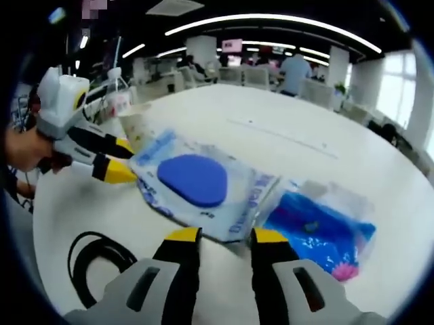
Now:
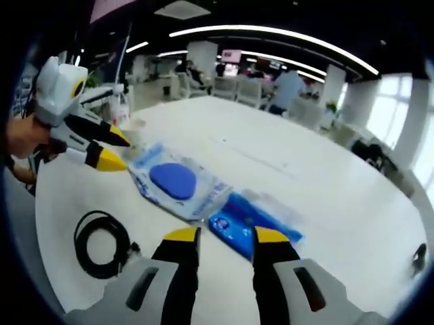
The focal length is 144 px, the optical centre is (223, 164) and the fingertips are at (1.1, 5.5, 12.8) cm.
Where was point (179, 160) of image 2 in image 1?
[198, 150]
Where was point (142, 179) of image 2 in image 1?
[147, 180]
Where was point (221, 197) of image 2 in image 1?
[269, 197]
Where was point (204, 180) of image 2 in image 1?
[238, 174]
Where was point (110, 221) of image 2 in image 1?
[108, 243]
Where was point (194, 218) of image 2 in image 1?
[235, 238]
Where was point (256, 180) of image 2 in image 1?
[303, 166]
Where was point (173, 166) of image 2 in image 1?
[191, 158]
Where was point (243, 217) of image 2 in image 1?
[302, 222]
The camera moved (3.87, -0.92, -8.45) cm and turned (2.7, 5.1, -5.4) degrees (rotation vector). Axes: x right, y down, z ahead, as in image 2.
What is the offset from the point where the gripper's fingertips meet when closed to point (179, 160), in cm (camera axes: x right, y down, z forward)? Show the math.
Same point in image 1: (198, 150)
Lens distortion: small
With the camera's turn undone = (198, 150) rotated by (-2.7, -5.1, 5.4) degrees = (186, 154)
Shift in x = 186 - 179 = 7 px, too small to triangulate
Depth ~ 31.5 cm
Right of the camera ~ -9.9 cm
Down from the camera ~ -0.9 cm
Offset = (right, down, depth) - fingertips = (-9.9, -0.9, 31.5) - (1.1, 5.5, 12.8) = (-11.0, -6.4, 18.7) cm
Between the fingers? no
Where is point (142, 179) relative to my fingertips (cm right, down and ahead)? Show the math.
Same point in image 1: (147, 180)
Lens distortion: too large to triangulate
Depth ~ 25.5 cm
Right of the camera ~ -16.3 cm
Down from the camera ~ 2.9 cm
Offset = (right, down, depth) - fingertips = (-16.3, 2.9, 25.5) - (1.1, 5.5, 12.8) = (-17.4, -2.6, 12.7) cm
Between the fingers? no
